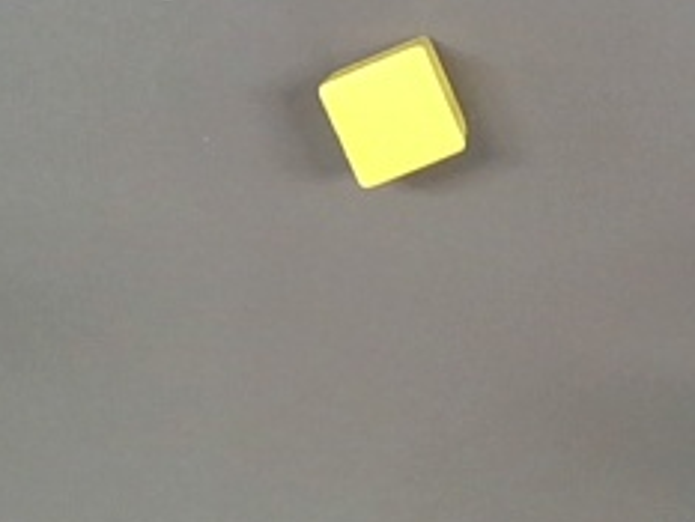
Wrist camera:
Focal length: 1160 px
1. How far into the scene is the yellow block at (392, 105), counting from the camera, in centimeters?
49 cm
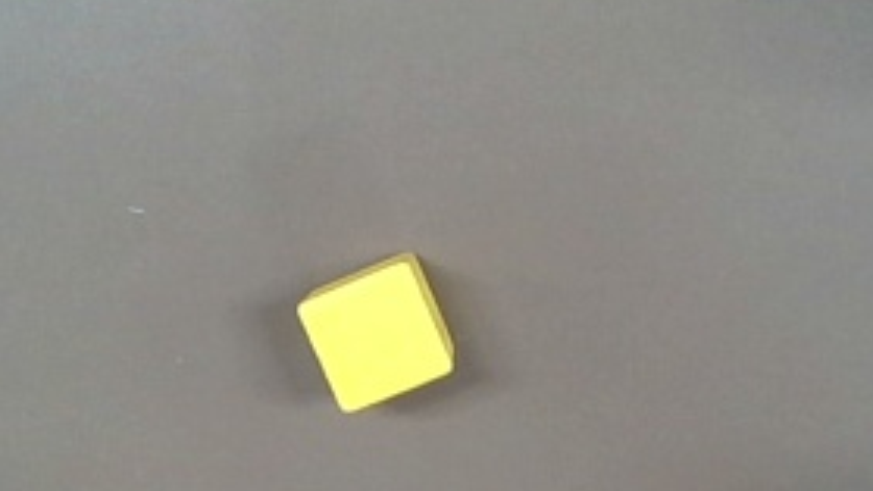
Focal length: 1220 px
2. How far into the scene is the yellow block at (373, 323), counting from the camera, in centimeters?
49 cm
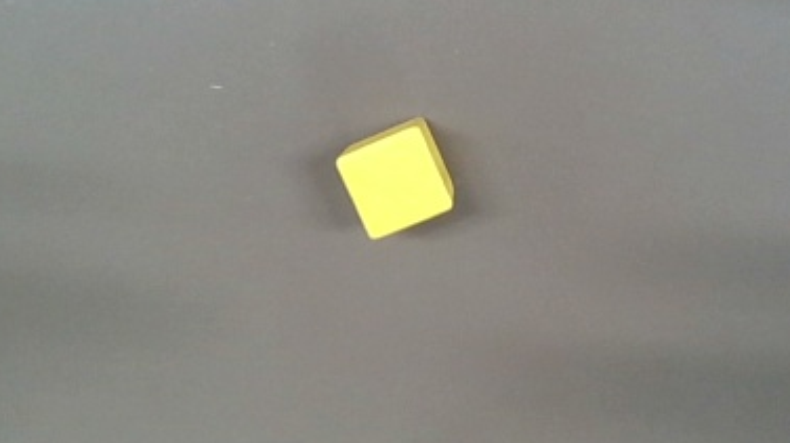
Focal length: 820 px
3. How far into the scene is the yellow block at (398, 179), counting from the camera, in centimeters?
44 cm
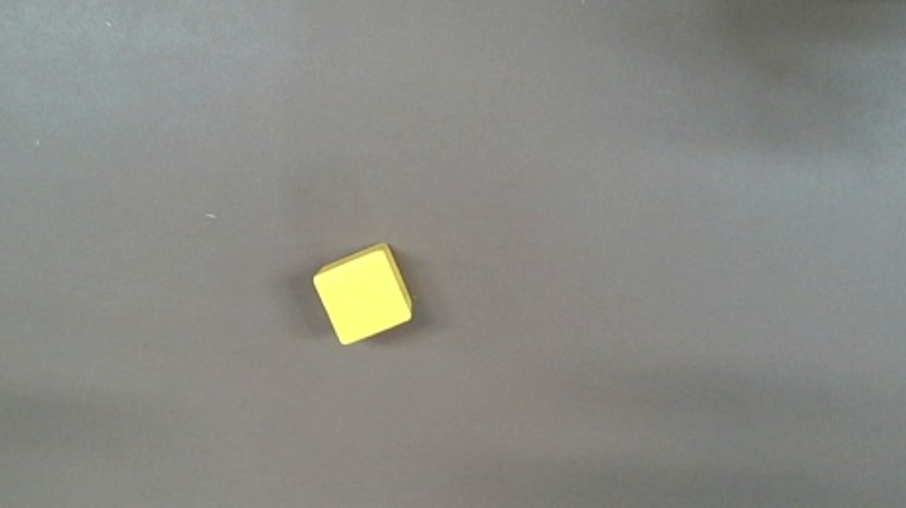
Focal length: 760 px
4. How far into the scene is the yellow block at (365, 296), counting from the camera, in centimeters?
48 cm
